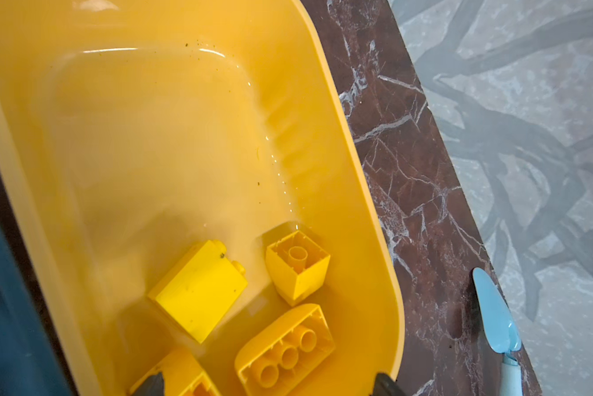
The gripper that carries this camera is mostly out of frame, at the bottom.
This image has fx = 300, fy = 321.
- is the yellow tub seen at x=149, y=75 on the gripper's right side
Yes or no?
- no
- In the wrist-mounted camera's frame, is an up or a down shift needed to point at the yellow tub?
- Up, as the camera sees it.
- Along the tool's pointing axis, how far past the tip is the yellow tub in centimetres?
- Roughly 14.2 cm.
